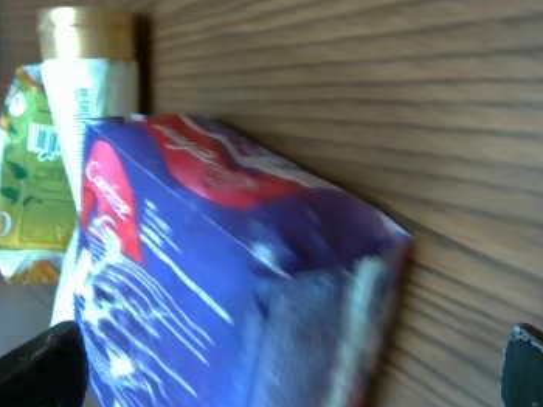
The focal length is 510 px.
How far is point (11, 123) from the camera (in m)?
0.290
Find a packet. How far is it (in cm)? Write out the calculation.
Location: (25, 198)
Endpoints: (25, 283), (32, 68)
Size in pixels = √((32 − 25)² + (283 − 68)²) = 215 px
True size ≈ 13.2 cm
Distance from the camera = focal length × true size / size in pixels = 510 × 13.2 / 215 = 31.3 cm
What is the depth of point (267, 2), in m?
0.200
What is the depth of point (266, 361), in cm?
12.7
